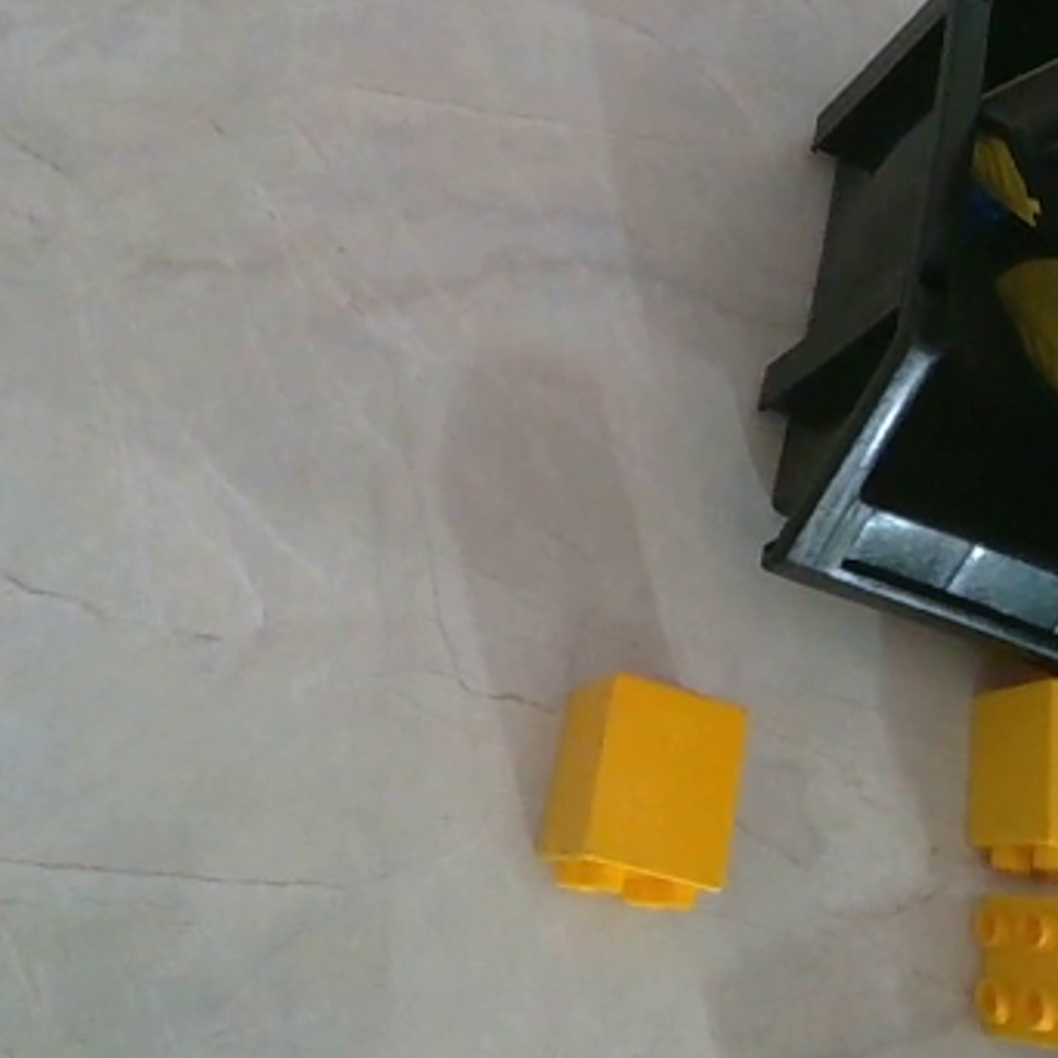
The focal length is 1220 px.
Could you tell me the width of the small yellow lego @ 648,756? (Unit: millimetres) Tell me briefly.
The physical width of the small yellow lego @ 648,756 comes out to 40 millimetres.
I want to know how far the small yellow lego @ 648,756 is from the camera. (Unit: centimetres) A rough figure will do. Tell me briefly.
The estimated depth of the small yellow lego @ 648,756 from the camera is 25 centimetres.
